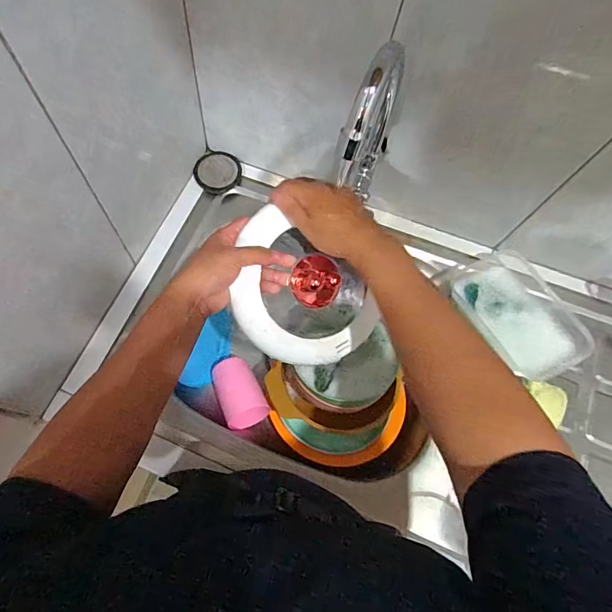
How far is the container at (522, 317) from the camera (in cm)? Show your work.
Edges: (474, 261), (571, 369)
Real size ≈ 20.4 cm
Apparent size = √((571 - 474)² + (369 - 261)²) = 145 px
Focal length ≈ 410 px
Depth = focal length · real size / apparent size = 410 · 20.4 / 145 = 57.7 cm
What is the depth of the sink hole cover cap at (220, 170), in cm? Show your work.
Edges: (192, 172), (242, 172)
Real size ≈ 8.4 cm
Apparent size = 242 - 192 = 50 px
Depth = focal length · real size / apparent size = 410 · 8.4 / 50 = 68.9 cm
